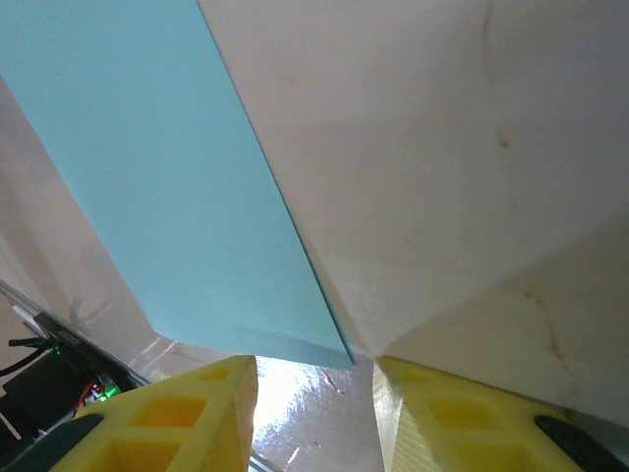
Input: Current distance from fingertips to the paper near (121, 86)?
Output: 8.4cm.
